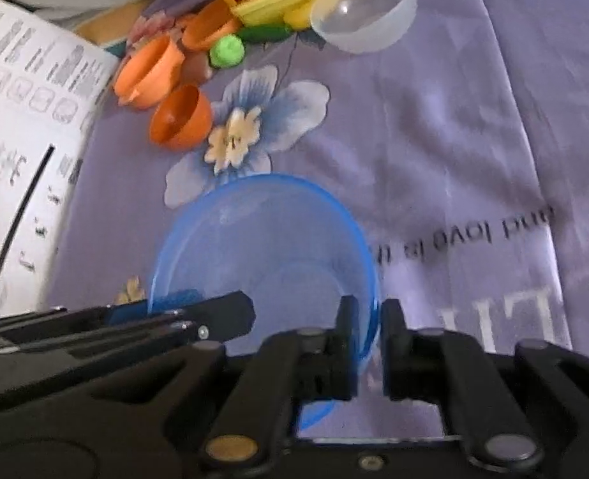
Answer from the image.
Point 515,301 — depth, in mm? 219
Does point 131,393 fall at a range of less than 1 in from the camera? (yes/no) no
